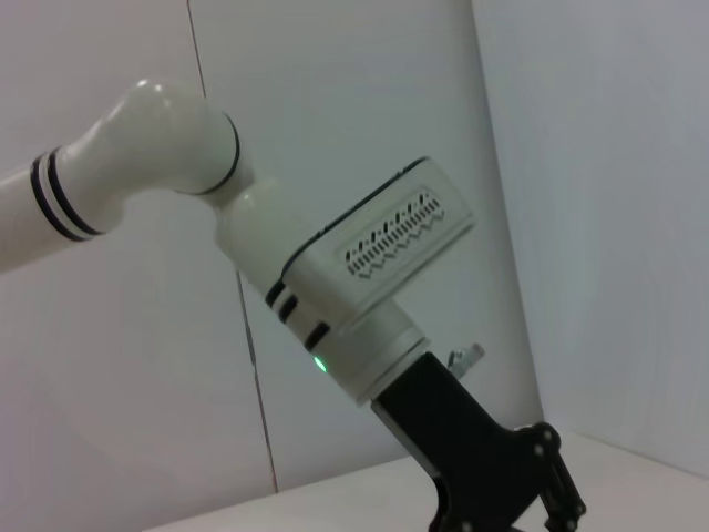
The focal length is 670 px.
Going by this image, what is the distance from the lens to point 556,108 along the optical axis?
0.76 metres

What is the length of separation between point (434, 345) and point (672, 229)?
1.103ft

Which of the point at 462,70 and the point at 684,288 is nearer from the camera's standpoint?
the point at 684,288

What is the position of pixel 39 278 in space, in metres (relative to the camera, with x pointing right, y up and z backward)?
(-0.360, -0.012, -0.756)

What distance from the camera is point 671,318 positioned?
664 mm

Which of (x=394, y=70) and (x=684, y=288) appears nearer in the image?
(x=684, y=288)

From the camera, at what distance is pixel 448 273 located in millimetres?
877

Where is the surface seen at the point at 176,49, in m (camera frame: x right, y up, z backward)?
(-0.215, 0.254, -0.784)

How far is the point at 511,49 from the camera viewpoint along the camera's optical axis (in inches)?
32.20

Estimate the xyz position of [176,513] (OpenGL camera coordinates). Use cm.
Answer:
(-21.9, -29.1, -80.1)

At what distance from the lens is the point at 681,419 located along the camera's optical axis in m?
0.68

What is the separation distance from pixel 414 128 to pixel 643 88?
29.2cm

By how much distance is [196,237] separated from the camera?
2.606 feet

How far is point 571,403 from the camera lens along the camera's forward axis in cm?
83.4

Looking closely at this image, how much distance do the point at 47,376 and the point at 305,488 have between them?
0.33 meters

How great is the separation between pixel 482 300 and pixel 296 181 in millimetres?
292

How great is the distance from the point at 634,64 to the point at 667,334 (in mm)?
265

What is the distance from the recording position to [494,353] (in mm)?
896

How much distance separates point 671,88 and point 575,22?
148mm

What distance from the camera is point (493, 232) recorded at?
0.89 meters
